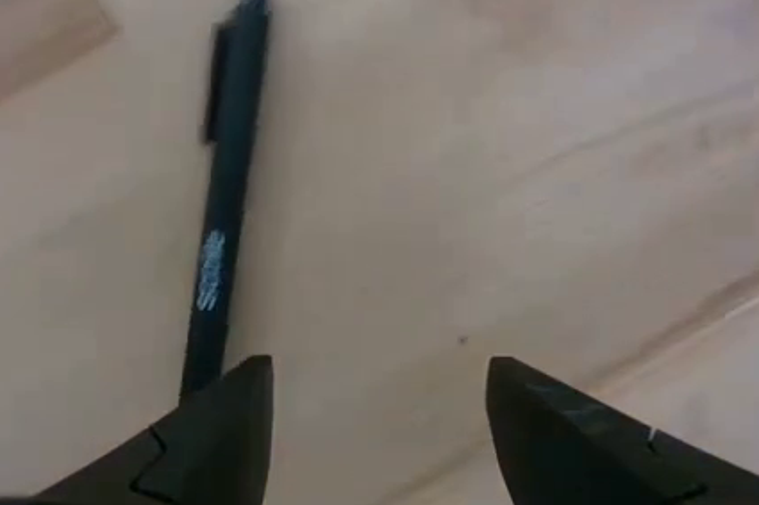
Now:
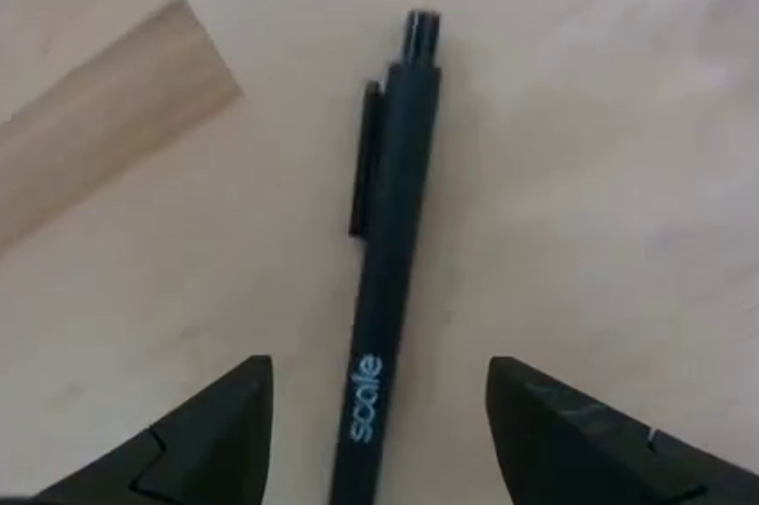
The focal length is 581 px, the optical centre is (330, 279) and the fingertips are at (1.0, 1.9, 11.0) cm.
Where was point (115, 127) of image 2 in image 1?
[14, 52]
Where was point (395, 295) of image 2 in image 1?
[234, 188]
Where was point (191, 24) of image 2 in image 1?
out of view
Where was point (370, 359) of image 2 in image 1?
[216, 233]
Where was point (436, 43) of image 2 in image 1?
out of view
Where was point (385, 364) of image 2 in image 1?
[228, 238]
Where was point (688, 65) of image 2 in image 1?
[459, 27]
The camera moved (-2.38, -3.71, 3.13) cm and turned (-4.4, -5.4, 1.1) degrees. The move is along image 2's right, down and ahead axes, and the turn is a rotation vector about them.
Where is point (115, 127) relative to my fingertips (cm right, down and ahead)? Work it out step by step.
Match in image 1: (14, 52)
Lens distortion: small
Corrected for the turn = (14, 52) rotated by (4.4, 5.4, -1.1) degrees = (68, 16)
Shift in y = 16 - 127 = -111 px
Pixels from centre = 16 - 279 = -263 px
Depth = (focal length × move down - pixels from centre × move ahead) / shift = (581 × (-3.71) - (-263) × 3.13) / (-111) = (-2155.51 - (-823.19)) / (-111) = -1332.32 / (-111) = 12.0 cm
Right of the camera = (x - centre x) × depth / focal length = (115 - 330) × 12.0 / 581 = -4.4 cm
Down from the camera = (y - centre y) × depth / focal length = (127 - 279) × 12.0 / 581 = -3.1 cm
Offset = (right, down, depth) - fingertips = (-4.4, -3.1, 12.0) - (1.0, 1.9, 11.0) = (-5.4, -5.0, 1.0) cm
Would the fingertips close on that exact spot? no
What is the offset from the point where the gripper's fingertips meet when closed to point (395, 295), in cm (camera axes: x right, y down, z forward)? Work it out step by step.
Match in image 1: (234, 188)
Lens distortion: small
Corrected for the turn = (234, 188) rotated by (4.4, 5.4, -1.1) degrees = (286, 144)
Shift in y = 144 - 295 = -151 px
Pixels from centre = 144 - 279 = -135 px
Depth = (focal length × move down - pixels from centre × move ahead) / shift = (581 × (-3.71) - (-135) × 3.13) / (-151) = (-2155.51 - (-422.55)) / (-151) = -1732.96 / (-151) = 11.5 cm
Right of the camera = (x - centre x) × depth / focal length = (395 - 330) × 11.5 / 581 = 1.3 cm
Down from the camera = (y - centre y) × depth / focal length = (295 - 279) × 11.5 / 581 = 0.3 cm
Offset = (right, down, depth) - fingertips = (1.3, 0.3, 11.5) - (1.0, 1.9, 11.0) = (0.3, -1.6, 0.5) cm
Would the fingertips close on that exact spot? maybe
